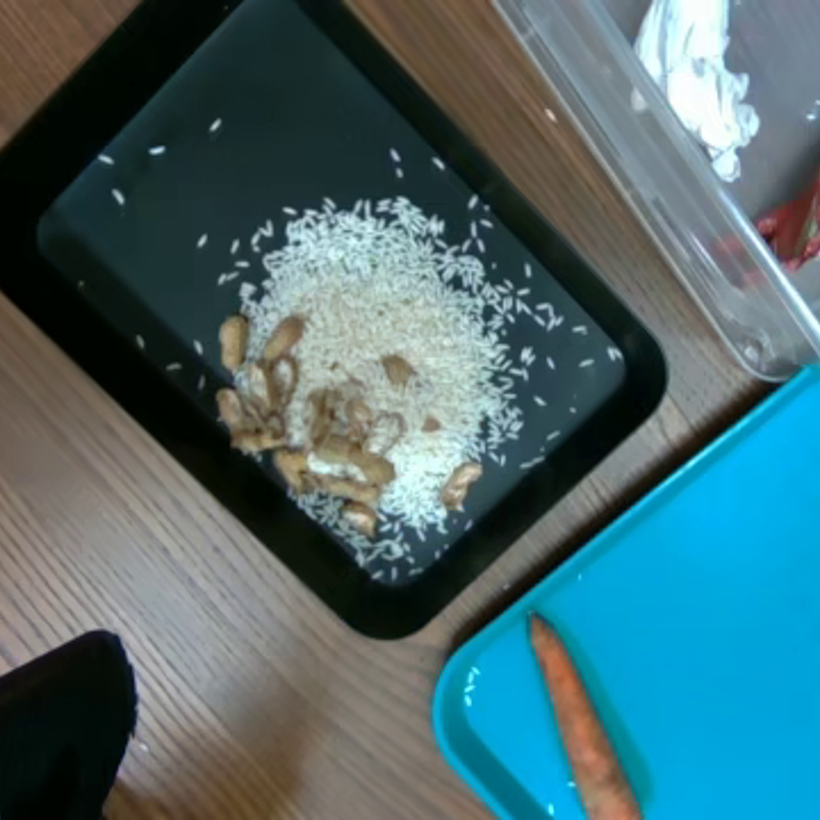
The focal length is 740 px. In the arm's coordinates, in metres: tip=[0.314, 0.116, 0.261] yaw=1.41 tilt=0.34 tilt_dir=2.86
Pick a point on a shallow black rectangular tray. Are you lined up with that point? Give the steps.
Shallow black rectangular tray: at (92, 306)
Where the gripper would land: (461, 418)
Error right in the image ≈ -0.176 m
Error up in the image ≈ 0.053 m
Image right, in the arm's axes = (cos(yaw), sin(yaw)) = (cos(1.41), sin(1.41)) = (0.160, 0.987)
Image up, in the arm's axes = (-sin(yaw), cos(yaw)) = (-0.987, 0.160)
Move = error right × image right + error up × image up = -0.176 × (0.160, 0.987) + 0.053 × (-0.987, 0.160) = (-0.080, -0.165) m
New position = tip + move = (0.314, 0.116) + (-0.080, -0.165) = (0.234, -0.049) m
Length of the move = √((-0.080)² + (-0.165)²) = 0.183 m
Lined up (within 0.02 m)? 0.183 ≥ 0.02, so no
